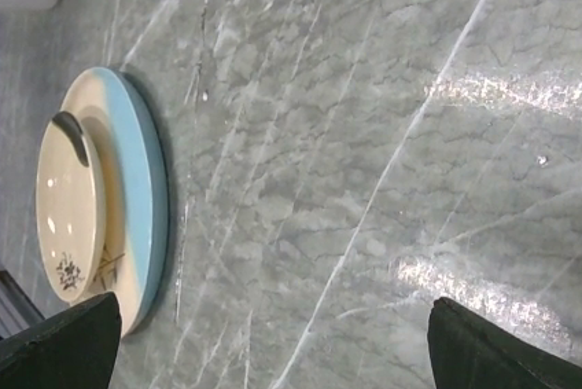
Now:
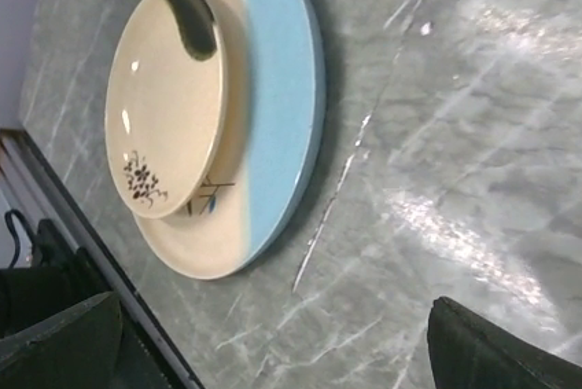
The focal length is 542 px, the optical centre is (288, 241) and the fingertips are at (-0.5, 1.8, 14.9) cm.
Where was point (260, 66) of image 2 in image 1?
[122, 157]
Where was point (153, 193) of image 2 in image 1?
[77, 281]
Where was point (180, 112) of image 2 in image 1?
[83, 208]
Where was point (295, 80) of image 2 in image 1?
[141, 159]
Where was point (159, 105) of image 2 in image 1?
[70, 208]
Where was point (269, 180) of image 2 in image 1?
[142, 241]
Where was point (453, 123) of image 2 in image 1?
[232, 156]
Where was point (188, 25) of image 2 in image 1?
[74, 141]
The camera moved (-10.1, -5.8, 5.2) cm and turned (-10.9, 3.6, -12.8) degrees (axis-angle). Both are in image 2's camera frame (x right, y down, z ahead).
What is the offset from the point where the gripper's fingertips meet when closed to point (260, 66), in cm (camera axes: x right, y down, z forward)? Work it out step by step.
Match in image 1: (122, 157)
Lens distortion: small
Corrected for the turn = (122, 157) rotated by (10.9, -3.6, 12.8) degrees = (110, 2)
Shift in x = 110 − 260 = -150 px
Pixels from centre = 110 − 288 = -178 px
Depth = (focal length × move right − pixels from centre × move ahead) ÷ shift = (542 × (-10.1) − (-178) × 5.2) ÷ (-150) = (-5474.2 − (-925.6)) ÷ (-150) = -4548.6 ÷ (-150) = 30.3 cm
Right of the camera = (x − centre x) × depth ÷ focal length = (260 − 288) × 30.3 ÷ 542 = -1.6 cm
Down from the camera = (y − centre y) × depth ÷ focal length = (66 − 241) × 30.3 ÷ 542 = -9.8 cm
From the fingertips = (right, down, depth) − fingertips = (-1.6, -9.8, 30.3) − (-0.5, 1.8, 14.9) = (-1.1, -11.6, 15.4) cm
Is that point where the fingertips would close? no
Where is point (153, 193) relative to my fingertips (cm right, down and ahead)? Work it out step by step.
Match in image 1: (77, 281)
Lens distortion: small
Corrected for the turn = (77, 281) rotated by (10.9, -3.6, 12.8) degrees = (42, 124)
Shift in x = 42 − 153 = -111 px
Pixels from centre = 42 − 288 = -246 px
Depth = (focal length × move right − pixels from centre × move ahead) ÷ shift = (542 × (-10.1) − (-246) × 5.2) ÷ (-111) = (-5474.2 − (-1279.2)) ÷ (-111) = -4195 ÷ (-111) = 37.8 cm
Right of the camera = (x − centre x) × depth ÷ focal length = (153 − 288) × 37.8 ÷ 542 = -9.4 cm
Down from the camera = (y − centre y) × depth ÷ focal length = (193 − 241) × 37.8 ÷ 542 = -3.3 cm
From the fingertips = (right, down, depth) − fingertips = (-9.4, -3.3, 37.8) − (-0.5, 1.8, 14.9) = (-8.9, -5.1, 22.9) cm
Is that point where the fingertips would close? no
